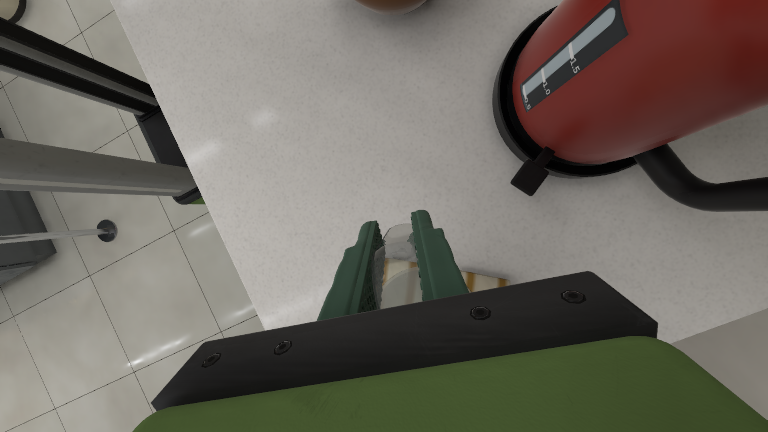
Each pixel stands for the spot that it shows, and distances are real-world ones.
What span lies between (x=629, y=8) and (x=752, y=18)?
1.96 inches

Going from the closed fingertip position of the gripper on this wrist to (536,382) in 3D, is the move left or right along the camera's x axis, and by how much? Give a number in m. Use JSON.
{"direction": "right", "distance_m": 0.016}

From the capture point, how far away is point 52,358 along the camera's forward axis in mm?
1504

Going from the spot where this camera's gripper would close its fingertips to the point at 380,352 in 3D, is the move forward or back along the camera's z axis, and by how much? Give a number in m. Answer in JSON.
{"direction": "back", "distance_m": 0.124}

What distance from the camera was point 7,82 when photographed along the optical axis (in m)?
1.468

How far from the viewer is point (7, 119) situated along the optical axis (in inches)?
58.19

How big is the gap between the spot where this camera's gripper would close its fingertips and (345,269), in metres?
0.067

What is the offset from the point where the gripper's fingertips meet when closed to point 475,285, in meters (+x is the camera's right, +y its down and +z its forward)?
(0.095, 0.068, 0.124)

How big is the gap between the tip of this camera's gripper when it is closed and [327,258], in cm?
18.1

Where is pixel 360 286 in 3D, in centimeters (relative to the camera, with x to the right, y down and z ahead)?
(-0.9, 2.8, 11.0)

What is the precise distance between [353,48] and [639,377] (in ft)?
1.220

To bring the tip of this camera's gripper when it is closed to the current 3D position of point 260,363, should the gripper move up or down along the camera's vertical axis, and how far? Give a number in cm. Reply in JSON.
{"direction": "down", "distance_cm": 2.5}

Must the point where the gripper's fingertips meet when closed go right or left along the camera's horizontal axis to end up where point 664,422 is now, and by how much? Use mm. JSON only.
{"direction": "right", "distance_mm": 28}

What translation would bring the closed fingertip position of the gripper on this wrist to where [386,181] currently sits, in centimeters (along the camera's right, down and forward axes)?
(-0.6, -5.3, 14.4)

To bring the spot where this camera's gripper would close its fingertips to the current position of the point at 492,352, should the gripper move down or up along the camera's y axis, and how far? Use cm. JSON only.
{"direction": "down", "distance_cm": 1.6}

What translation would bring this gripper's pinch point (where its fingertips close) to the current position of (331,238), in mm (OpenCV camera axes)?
(-75, 17, 155)

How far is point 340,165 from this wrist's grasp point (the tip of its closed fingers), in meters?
0.178

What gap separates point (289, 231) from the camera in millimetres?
346

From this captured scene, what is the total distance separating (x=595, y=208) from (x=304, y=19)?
15.98 inches

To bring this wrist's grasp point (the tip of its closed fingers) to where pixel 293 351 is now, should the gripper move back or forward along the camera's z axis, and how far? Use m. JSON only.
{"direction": "back", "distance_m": 0.117}
